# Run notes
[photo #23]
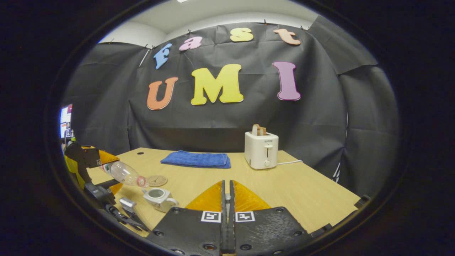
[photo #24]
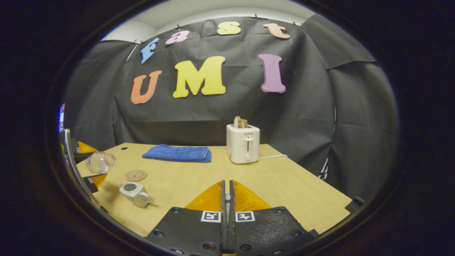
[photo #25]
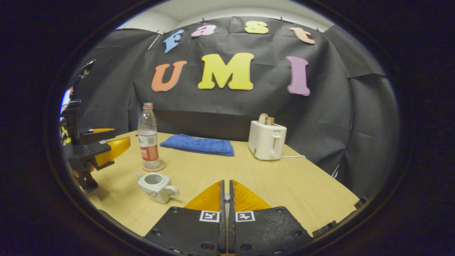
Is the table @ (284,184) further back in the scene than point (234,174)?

no

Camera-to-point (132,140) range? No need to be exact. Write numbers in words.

five hundred twelve millimetres

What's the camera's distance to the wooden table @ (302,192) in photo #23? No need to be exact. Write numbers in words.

two hundred fifty-six millimetres

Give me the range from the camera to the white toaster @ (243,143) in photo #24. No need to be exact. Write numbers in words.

four hundred forty-eight millimetres

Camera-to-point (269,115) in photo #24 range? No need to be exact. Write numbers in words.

six hundred forty millimetres

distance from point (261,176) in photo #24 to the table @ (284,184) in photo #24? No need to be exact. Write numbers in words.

ninety millimetres

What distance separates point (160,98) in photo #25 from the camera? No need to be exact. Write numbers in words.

seven hundred sixteen millimetres

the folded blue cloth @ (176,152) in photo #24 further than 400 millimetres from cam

yes

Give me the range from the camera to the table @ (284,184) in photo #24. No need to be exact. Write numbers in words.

two hundred ninety millimetres

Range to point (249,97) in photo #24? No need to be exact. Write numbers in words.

six hundred fourteen millimetres

